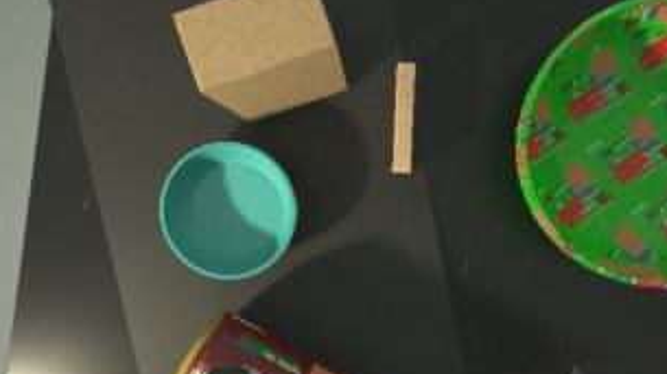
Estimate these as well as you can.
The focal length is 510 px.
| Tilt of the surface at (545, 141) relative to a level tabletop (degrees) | 33 |
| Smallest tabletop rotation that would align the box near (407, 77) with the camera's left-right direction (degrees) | 88 |
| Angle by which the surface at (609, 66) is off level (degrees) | 32 |
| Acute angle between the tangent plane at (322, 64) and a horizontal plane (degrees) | 90 |
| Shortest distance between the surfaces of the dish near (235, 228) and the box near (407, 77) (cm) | 6.9 |
